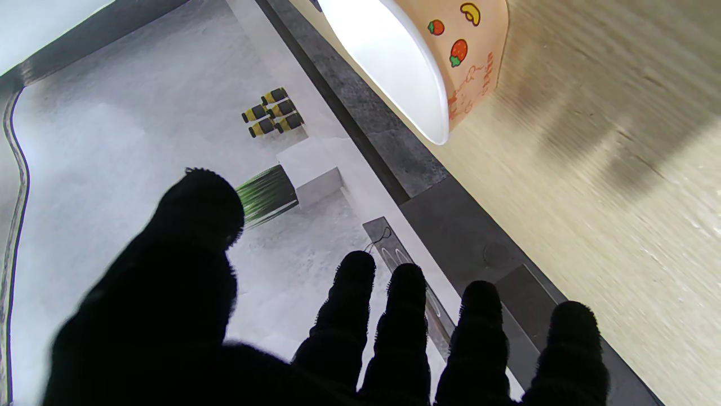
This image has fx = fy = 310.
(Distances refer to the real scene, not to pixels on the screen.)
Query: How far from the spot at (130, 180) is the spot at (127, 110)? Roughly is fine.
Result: 18 centimetres.
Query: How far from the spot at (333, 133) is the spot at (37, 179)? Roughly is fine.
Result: 59 centimetres.
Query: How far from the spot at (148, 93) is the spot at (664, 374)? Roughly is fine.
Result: 90 centimetres.
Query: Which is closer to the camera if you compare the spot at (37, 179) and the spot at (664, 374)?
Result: The spot at (664, 374).
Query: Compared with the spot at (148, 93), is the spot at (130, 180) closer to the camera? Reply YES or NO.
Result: YES.
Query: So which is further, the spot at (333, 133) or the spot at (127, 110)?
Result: The spot at (127, 110).
